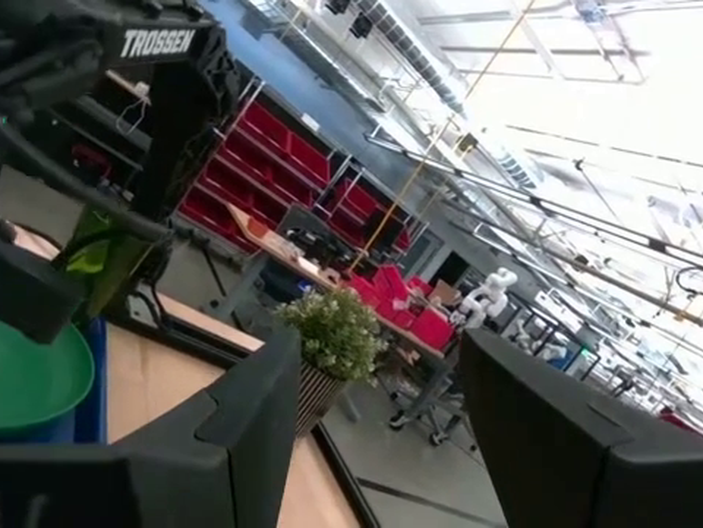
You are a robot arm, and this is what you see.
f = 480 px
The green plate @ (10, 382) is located 18 inches from the end effector's fingertips.
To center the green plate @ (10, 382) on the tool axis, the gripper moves 12 inches left and 8 inches down.
